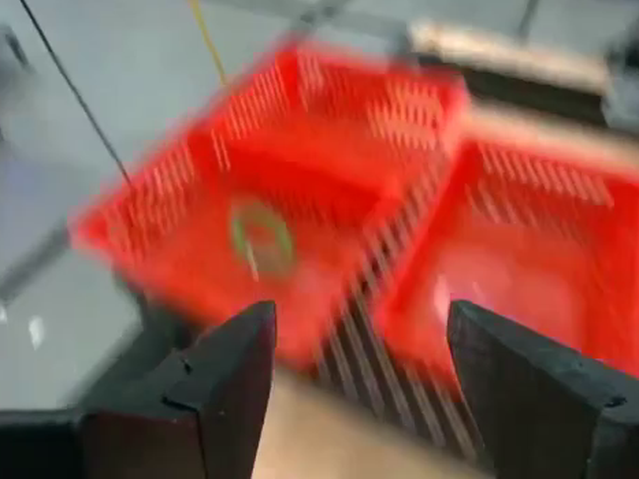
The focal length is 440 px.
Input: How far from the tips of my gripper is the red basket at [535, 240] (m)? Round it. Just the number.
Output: 0.21
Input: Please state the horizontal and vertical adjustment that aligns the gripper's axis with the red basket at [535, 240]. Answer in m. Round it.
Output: 0.12 right and 0.04 down
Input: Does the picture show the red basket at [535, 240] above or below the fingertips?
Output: above
